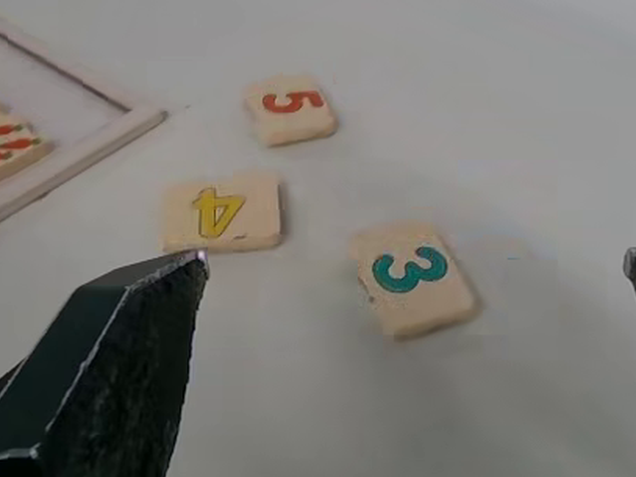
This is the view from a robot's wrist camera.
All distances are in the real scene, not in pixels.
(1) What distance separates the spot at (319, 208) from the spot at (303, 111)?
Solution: approx. 1.8 in
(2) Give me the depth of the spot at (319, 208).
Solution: approx. 7.4 in
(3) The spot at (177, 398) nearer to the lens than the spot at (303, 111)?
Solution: yes
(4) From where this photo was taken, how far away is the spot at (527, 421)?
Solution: approx. 5.4 in
